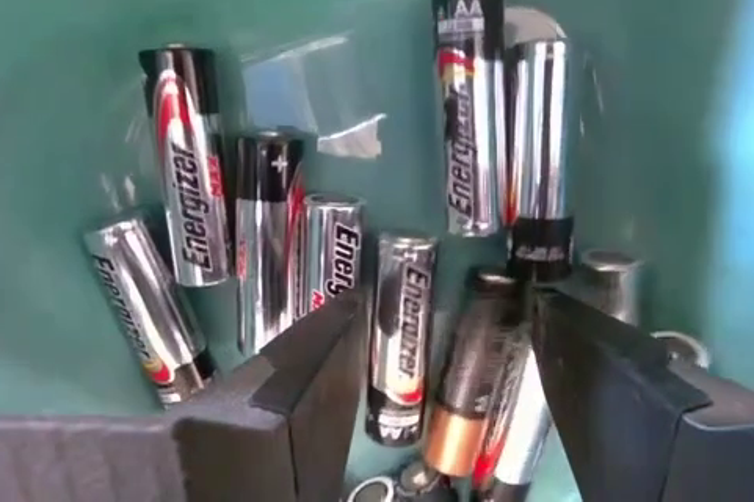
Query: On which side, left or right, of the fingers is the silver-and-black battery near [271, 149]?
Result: left
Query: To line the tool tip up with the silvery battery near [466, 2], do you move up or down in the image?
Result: up
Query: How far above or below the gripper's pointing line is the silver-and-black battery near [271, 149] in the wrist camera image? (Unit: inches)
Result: 1.4 up
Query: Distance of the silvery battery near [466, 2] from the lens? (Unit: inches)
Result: 3.6
